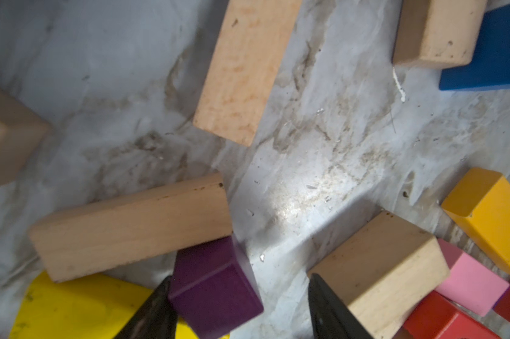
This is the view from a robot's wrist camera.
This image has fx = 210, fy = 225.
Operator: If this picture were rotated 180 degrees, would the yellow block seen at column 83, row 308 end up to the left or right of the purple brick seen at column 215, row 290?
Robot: right
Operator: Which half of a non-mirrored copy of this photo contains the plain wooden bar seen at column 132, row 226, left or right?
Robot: left
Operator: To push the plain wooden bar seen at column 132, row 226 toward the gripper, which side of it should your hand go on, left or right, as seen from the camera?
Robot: left
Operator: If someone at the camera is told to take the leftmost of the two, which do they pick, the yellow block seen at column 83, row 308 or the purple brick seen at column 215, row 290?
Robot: the yellow block
